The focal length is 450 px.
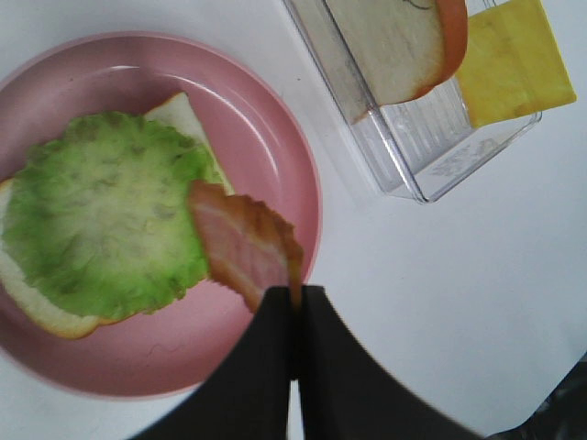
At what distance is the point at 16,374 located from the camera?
259mm

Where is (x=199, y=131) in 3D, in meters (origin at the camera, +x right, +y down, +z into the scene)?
(-0.056, -0.042, 0.277)

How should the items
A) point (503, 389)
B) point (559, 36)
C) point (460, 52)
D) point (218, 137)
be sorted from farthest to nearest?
point (559, 36) > point (503, 389) > point (218, 137) > point (460, 52)

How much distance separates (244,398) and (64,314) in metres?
0.213

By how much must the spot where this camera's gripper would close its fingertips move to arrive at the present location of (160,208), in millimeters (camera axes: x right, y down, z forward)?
(-77, -27, 144)

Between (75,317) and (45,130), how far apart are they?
107mm

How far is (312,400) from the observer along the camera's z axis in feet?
0.265

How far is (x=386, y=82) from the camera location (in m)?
0.276

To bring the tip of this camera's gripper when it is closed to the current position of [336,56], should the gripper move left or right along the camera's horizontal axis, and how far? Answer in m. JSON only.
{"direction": "right", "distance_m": 0.030}

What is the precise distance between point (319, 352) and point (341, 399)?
0.051 ft

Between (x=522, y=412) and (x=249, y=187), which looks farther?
(x=522, y=412)

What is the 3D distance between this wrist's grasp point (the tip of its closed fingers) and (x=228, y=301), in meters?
0.186

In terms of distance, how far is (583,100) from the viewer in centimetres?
44.2

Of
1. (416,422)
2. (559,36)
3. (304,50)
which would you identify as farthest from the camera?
(559,36)

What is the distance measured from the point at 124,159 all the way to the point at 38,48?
84 mm

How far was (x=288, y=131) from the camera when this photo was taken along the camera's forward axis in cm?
29.6

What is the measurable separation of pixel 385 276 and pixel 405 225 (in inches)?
1.72

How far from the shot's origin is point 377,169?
35.2 centimetres

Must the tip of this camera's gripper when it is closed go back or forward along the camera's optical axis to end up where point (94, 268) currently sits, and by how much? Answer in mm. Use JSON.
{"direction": "forward", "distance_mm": 130}

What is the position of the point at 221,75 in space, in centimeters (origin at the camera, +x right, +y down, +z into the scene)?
(-4.4, -7.9, 28.7)

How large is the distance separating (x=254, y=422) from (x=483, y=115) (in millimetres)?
369

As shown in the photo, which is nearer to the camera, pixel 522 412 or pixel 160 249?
pixel 160 249

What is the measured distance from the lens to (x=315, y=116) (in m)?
0.334

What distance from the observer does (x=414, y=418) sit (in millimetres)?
63

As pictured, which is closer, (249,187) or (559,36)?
(249,187)

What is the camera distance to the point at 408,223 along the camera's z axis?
0.365 m

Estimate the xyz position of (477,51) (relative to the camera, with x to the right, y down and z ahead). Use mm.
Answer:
(144, -115, 355)
